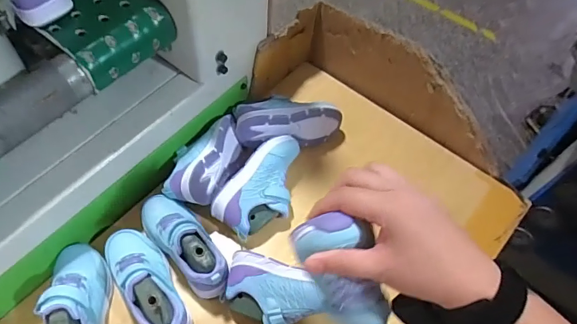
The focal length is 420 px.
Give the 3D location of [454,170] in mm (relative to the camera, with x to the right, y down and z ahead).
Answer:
(273, 16, 722)

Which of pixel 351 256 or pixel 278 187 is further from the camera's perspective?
pixel 278 187

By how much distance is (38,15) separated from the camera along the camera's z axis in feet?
1.66

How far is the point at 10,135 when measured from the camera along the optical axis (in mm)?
455

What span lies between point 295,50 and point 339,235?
538 mm

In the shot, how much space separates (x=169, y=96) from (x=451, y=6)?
2.20 m

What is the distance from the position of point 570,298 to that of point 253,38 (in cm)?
119.3

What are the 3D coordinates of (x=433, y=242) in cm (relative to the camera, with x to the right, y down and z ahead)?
(10.6, 6.0, 31.7)

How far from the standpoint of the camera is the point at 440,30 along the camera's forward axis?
215.2 cm

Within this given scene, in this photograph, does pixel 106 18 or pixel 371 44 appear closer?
pixel 106 18

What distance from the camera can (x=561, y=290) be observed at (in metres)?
1.25

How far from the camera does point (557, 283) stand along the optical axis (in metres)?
1.25

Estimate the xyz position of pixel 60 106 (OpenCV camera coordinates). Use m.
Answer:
(-0.272, -0.067, 0.484)

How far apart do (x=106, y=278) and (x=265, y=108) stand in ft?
1.16

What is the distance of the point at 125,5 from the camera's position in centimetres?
53.8

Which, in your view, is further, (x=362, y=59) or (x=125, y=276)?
(x=362, y=59)

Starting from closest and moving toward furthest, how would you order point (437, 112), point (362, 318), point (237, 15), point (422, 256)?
1. point (422, 256)
2. point (362, 318)
3. point (237, 15)
4. point (437, 112)

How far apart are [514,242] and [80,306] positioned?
3.978 feet

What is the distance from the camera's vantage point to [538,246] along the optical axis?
1240mm

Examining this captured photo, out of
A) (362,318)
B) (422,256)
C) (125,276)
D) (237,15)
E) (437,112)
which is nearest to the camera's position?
(422,256)

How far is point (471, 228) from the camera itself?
0.69m

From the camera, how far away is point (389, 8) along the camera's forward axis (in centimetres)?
218.4

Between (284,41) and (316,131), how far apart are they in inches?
6.65
